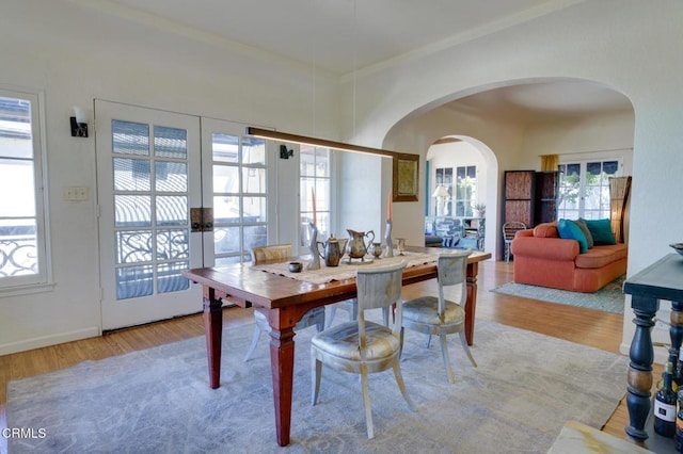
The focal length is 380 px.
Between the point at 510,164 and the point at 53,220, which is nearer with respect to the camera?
the point at 53,220

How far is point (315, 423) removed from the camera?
2.02 metres

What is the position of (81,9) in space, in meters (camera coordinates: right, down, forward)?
(-2.06, -1.73, 3.00)

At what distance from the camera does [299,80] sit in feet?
15.0

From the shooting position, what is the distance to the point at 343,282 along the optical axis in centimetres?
210

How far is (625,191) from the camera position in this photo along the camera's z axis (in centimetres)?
670

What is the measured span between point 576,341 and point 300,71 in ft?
13.0

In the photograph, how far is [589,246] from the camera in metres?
5.48

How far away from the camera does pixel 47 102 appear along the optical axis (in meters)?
2.99

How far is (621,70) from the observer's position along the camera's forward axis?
9.39 feet

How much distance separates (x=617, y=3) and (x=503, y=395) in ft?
9.80

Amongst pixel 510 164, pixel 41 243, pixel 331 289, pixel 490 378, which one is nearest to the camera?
pixel 331 289

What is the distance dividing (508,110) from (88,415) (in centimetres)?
680

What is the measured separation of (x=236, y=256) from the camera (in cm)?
417

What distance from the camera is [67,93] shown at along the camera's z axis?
308 cm

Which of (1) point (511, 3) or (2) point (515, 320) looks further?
(2) point (515, 320)

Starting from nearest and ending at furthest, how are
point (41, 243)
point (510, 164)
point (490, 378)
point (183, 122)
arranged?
point (490, 378) < point (41, 243) < point (183, 122) < point (510, 164)

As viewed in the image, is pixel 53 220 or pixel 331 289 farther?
pixel 53 220

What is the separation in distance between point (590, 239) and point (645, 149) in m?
3.21

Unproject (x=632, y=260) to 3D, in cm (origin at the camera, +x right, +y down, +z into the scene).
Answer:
(222, 26, 289)

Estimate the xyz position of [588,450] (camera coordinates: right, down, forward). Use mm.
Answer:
(878, 794, 1345)

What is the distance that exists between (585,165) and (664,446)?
7047mm

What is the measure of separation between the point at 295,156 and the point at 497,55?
2397 mm
